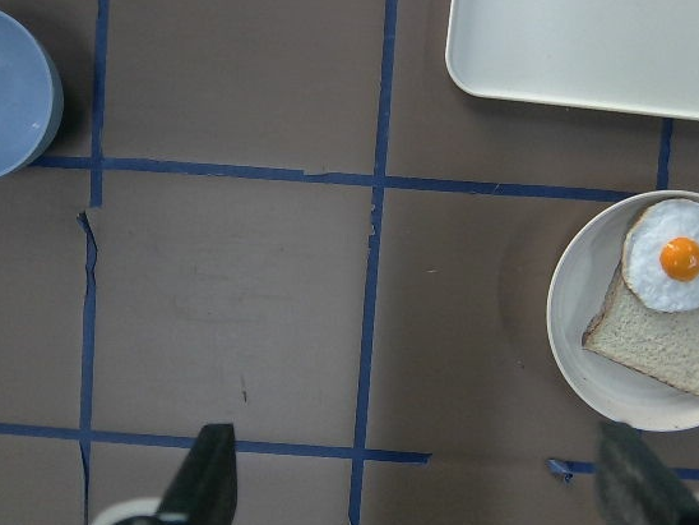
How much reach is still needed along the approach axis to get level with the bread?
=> approx. 32.4 cm
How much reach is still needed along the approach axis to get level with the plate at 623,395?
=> approx. 33.1 cm
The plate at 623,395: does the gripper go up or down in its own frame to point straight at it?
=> down
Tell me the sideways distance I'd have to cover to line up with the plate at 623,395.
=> 20.8 cm to the right
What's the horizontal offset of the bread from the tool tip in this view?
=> 24.5 cm to the right
